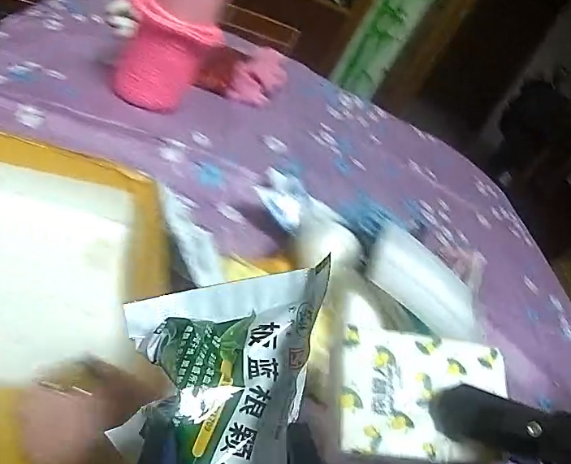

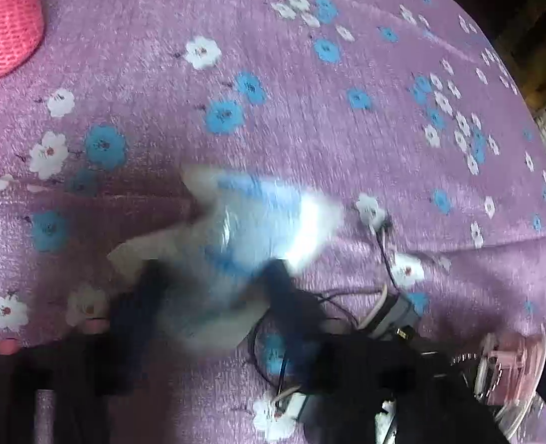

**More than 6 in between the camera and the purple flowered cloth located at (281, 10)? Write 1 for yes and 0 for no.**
1

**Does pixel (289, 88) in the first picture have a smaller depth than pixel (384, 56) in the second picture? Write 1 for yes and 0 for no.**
0

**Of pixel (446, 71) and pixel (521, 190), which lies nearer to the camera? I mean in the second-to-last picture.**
Pixel (521, 190).

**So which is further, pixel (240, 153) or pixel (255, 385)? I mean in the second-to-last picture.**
Pixel (240, 153).

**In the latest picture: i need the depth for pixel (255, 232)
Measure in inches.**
5.6 in.

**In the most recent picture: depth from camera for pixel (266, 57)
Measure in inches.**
7.3 in.

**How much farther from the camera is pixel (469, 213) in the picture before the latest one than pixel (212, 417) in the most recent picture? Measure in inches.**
24.5 in.

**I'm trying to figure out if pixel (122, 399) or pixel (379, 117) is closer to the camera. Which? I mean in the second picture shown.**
Pixel (122, 399).

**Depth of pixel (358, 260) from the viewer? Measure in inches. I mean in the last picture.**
6.3 in.

